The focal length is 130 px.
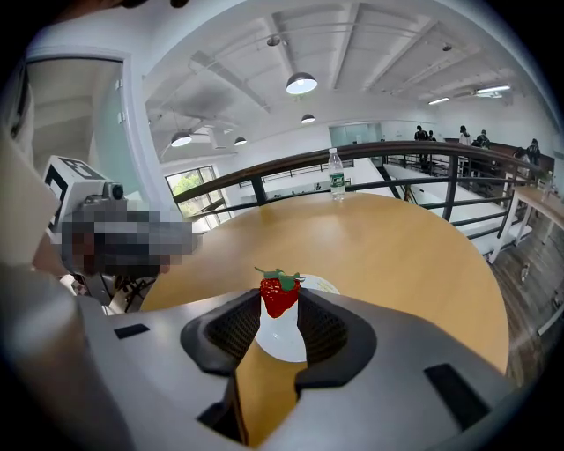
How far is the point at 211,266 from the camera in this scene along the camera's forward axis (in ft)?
1.21

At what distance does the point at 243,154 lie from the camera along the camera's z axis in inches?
232.15

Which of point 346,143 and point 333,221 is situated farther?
point 346,143

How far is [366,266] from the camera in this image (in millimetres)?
244

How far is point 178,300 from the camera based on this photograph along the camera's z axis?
0.856 feet

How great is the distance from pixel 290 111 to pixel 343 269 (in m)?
6.25

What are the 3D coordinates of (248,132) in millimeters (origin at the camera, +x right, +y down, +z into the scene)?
(-1488, -3989, 5194)

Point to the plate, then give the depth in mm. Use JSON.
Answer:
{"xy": [284, 340], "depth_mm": 157}

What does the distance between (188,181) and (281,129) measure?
4.46m

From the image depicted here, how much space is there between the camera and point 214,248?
0.46m

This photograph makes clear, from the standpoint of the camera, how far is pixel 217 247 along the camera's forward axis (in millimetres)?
470

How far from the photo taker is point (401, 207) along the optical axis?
15.69 inches

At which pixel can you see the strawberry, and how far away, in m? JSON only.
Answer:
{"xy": [279, 293], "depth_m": 0.104}

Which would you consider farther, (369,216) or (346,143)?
(346,143)

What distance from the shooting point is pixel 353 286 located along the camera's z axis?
0.21m

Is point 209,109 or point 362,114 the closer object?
point 209,109

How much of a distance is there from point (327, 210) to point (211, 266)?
46.3cm

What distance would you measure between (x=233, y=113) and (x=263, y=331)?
602.0cm

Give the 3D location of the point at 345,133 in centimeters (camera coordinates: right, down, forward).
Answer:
(272.9, -386.8, 487.1)
